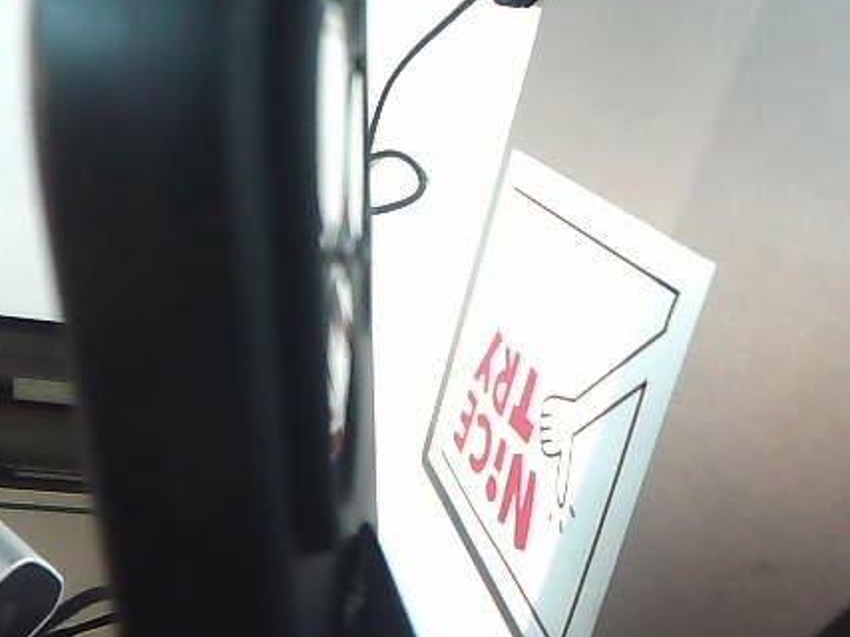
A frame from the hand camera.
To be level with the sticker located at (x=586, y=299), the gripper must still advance 3.6 in.
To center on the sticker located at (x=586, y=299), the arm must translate right.
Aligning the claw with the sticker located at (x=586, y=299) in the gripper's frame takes 1.9 in to the right and 1.3 in down.
